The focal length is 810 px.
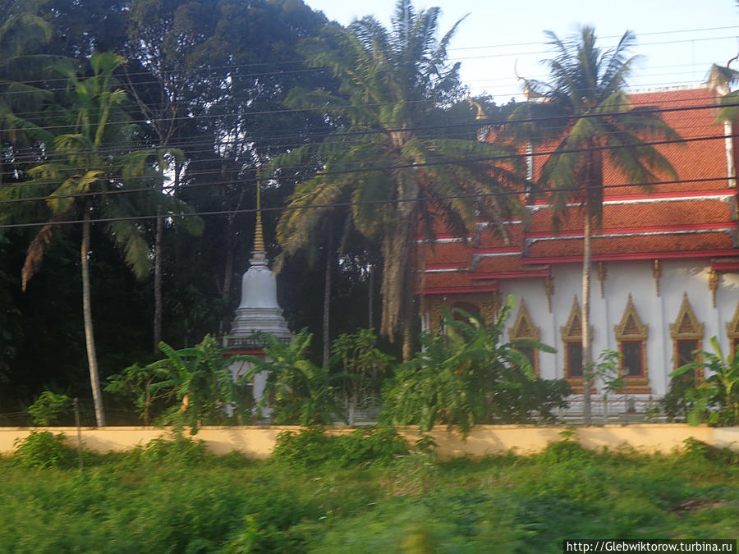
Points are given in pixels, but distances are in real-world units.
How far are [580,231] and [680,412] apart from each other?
30.1 feet

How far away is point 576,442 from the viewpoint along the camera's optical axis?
14.9 meters

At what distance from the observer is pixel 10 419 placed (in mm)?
18688

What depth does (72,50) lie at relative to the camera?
1314 inches

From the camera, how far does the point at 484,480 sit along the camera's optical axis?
12.4m

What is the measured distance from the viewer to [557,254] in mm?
23844

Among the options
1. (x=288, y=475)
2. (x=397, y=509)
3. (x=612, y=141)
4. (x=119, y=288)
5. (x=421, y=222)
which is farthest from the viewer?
(x=119, y=288)

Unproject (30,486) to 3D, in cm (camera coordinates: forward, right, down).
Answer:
(1213, -506, 312)

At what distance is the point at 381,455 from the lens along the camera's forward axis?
1482 cm

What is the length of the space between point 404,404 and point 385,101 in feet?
29.3

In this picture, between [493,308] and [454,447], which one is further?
[493,308]

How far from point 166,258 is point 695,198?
20.5 metres

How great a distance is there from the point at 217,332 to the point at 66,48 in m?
12.9

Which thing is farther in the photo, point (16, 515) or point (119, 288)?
point (119, 288)

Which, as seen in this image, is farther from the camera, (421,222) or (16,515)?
(421,222)

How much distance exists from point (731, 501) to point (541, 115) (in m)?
12.3

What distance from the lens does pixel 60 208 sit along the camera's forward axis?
827 inches

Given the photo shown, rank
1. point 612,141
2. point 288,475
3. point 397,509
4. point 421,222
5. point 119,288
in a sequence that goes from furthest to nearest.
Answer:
point 119,288, point 421,222, point 612,141, point 288,475, point 397,509

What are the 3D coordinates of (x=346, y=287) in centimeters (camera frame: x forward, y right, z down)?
(3659, -105, 48)

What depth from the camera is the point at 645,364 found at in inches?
928

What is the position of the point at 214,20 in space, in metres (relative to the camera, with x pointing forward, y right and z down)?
(34.22, -6.52, -10.82)

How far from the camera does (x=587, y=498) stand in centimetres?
1018

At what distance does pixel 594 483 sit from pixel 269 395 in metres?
7.72
